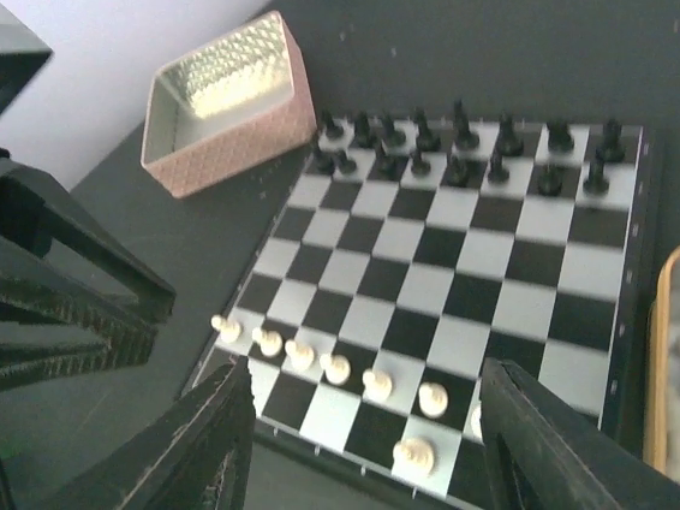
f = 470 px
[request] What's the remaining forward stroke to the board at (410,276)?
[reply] about 200 mm
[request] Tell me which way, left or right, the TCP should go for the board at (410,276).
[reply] right
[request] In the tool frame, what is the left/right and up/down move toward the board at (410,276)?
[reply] 32 mm right; 100 mm down
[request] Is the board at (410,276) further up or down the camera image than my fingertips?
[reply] up
